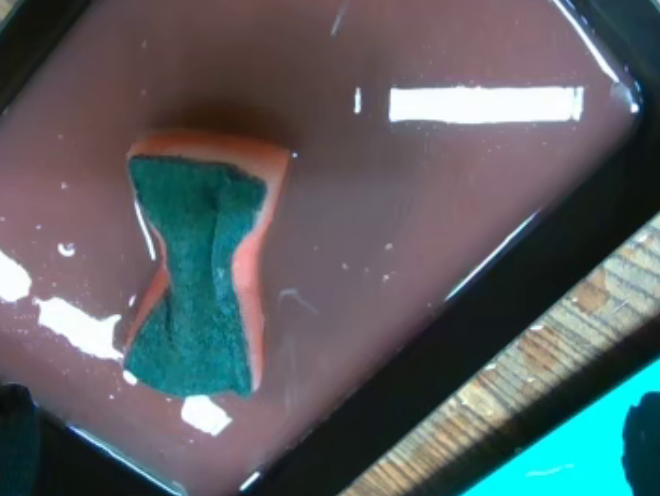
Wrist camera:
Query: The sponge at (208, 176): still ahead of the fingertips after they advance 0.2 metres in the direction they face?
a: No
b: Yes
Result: a
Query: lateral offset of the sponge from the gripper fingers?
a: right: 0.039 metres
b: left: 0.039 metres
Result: b
